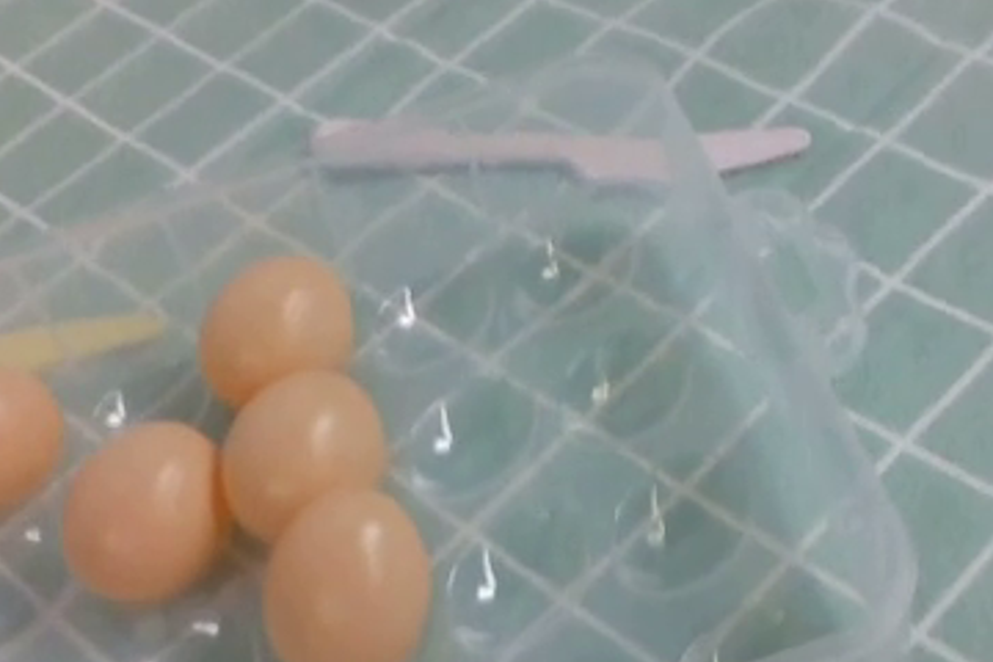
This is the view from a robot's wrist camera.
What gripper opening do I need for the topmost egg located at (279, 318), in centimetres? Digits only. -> 4.6
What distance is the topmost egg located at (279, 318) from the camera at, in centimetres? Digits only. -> 47.5
